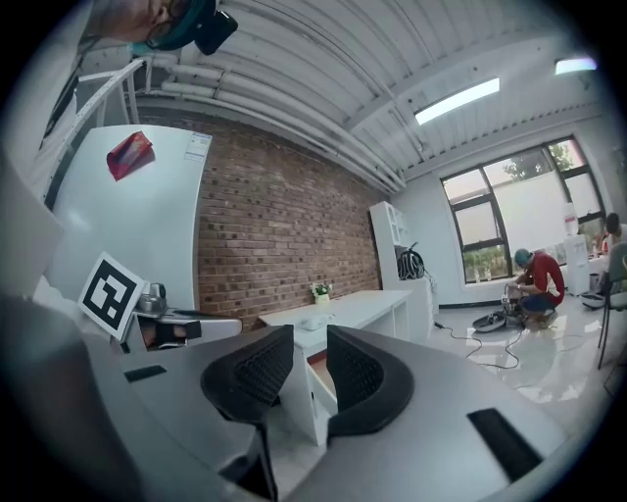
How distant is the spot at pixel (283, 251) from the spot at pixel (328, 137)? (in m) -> approx. 1.426 meters
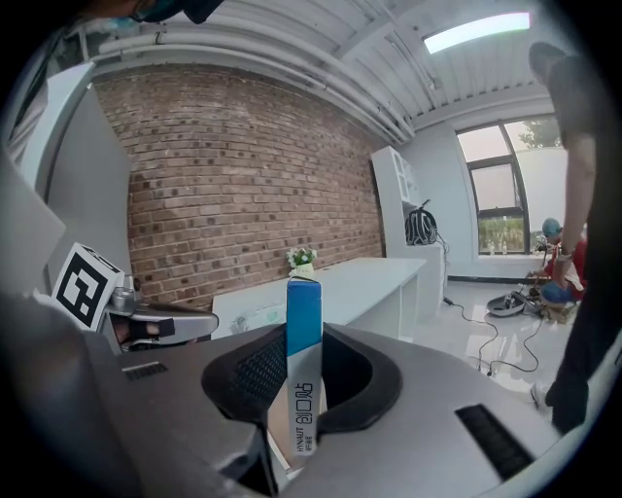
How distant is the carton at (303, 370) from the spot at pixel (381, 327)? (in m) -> approx. 0.972 meters
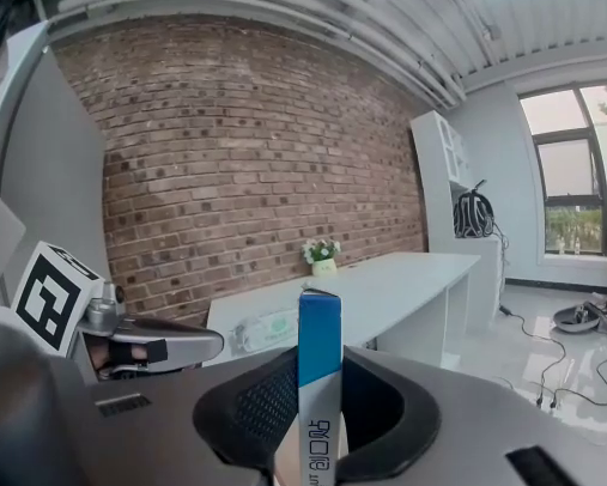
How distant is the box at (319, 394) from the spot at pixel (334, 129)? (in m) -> approx. 1.267 meters
